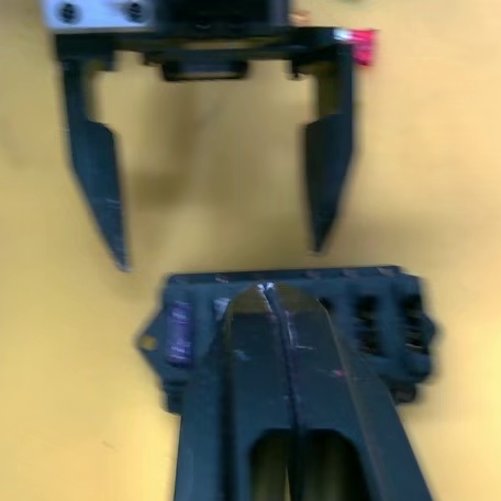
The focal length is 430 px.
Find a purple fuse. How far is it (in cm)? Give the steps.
Position in the image: (178, 330)
Edges: (179, 301), (179, 366)
Span in the image = 366 - 301 = 65 px
Actual span ~ 2.1 cm
Depth = focal length * actual span / span in the image = 430 * 2.1 / 65 = 13.9 cm
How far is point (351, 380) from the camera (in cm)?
6.4
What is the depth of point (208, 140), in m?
0.188
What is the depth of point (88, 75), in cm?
14.2
